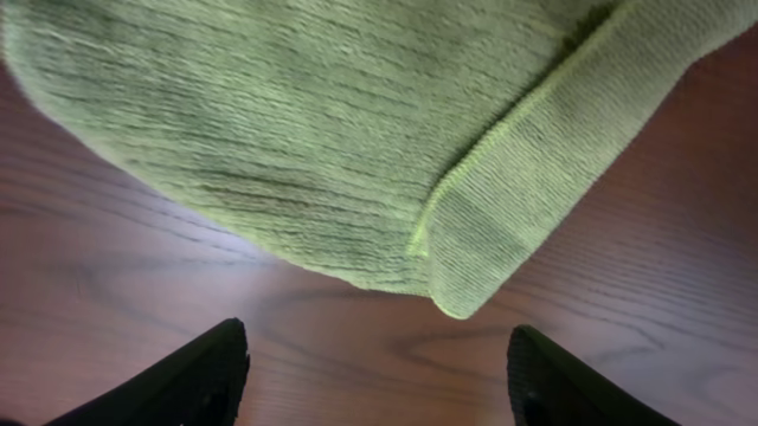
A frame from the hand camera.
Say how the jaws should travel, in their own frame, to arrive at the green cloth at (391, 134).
right 0.7 centimetres, then up 3.0 centimetres, then forward 10.3 centimetres
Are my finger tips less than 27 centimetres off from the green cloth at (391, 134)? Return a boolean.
true
